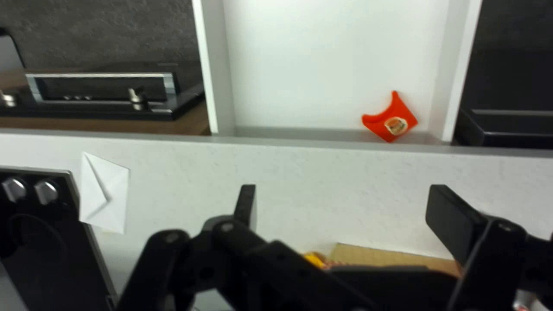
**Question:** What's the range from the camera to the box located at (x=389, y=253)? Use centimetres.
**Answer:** 49.6 cm.

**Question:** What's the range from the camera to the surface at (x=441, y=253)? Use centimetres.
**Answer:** 48.5 cm.

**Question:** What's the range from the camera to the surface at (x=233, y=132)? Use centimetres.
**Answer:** 63.8 cm.

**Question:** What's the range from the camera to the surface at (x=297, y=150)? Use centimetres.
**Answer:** 46.8 cm.

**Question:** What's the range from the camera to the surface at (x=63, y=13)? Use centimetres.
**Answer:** 139.0 cm.

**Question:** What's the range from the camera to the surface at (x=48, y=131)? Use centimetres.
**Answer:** 57.8 cm.

